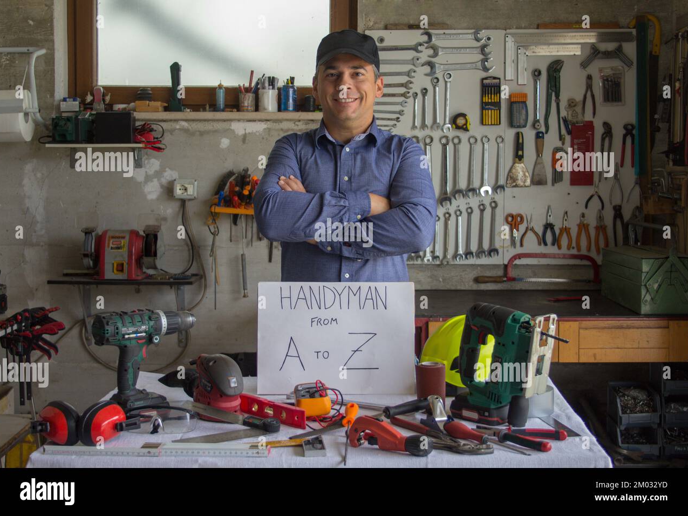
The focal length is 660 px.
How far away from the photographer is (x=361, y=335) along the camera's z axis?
6.07 ft

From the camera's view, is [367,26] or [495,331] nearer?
[495,331]

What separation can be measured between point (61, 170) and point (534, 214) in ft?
9.58

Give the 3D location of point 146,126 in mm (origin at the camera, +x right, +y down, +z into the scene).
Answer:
(-1183, -790, 3927)

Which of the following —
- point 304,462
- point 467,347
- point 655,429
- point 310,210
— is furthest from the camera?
point 655,429

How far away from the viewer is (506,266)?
4.04 meters

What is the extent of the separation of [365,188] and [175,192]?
2.05m

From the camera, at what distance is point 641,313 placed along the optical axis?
3.32 meters

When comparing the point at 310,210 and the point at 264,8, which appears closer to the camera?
the point at 310,210

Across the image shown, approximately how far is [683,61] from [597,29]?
21.0 inches

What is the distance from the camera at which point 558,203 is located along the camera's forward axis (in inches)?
158

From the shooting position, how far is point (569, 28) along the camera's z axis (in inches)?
155

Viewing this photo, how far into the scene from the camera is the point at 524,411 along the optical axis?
1.62m

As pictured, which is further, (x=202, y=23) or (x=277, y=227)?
(x=202, y=23)

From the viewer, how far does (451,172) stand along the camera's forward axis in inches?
159

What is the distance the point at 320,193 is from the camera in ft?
7.00

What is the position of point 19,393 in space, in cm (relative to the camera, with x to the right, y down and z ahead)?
(-198, 83, 400)

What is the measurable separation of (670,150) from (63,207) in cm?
363

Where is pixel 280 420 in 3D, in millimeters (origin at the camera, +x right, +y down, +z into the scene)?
(-157, 404, 1635)

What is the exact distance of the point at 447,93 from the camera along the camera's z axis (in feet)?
13.1

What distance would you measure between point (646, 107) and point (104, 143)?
320 cm

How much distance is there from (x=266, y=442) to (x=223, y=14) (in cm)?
327

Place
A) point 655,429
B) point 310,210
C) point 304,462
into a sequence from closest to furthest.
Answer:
1. point 304,462
2. point 310,210
3. point 655,429
